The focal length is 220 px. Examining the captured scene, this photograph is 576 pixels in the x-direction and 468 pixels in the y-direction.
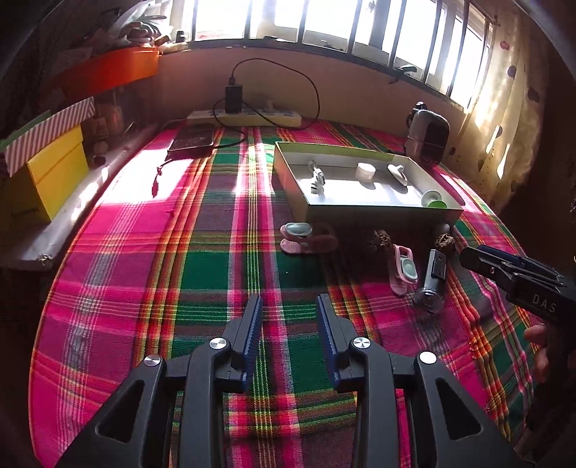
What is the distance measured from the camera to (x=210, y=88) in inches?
17.43

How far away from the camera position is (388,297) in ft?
0.549

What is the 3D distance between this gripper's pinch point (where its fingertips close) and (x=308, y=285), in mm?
42

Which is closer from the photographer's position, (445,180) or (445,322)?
(445,322)

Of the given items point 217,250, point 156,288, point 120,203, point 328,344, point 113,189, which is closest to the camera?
point 328,344

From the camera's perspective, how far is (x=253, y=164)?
0.960ft

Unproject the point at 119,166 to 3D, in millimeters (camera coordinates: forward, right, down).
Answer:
(281, -289, -133)

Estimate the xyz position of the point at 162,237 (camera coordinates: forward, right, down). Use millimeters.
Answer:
(182, -117, -6)

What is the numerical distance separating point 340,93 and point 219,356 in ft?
2.154

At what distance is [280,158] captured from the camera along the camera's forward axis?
0.250m

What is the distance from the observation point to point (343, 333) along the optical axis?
8.5 cm

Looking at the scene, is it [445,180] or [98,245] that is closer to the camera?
[98,245]

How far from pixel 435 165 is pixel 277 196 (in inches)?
16.82

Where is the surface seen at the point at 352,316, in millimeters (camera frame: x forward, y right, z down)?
(152, 47, 53)

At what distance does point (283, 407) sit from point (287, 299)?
0.077m

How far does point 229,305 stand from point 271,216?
0.104 metres

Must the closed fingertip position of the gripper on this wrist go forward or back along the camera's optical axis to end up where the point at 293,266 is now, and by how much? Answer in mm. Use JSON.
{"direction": "forward", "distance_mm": 49}

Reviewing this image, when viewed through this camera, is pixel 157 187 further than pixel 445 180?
No

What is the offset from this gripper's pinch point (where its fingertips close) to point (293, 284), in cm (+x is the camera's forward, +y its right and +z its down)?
(3.7, 0.4, -0.4)

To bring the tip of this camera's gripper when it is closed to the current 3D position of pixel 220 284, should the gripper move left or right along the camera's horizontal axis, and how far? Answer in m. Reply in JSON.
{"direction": "left", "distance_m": 0.050}

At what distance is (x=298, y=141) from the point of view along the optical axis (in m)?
0.386

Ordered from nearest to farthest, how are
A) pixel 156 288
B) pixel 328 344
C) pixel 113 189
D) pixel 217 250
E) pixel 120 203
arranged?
pixel 328 344 < pixel 156 288 < pixel 217 250 < pixel 120 203 < pixel 113 189

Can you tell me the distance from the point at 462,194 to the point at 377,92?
1.242ft

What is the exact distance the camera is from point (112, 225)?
0.182 metres

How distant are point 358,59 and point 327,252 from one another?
58.5 centimetres

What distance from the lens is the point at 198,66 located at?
392mm

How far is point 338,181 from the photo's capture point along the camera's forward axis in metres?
0.285
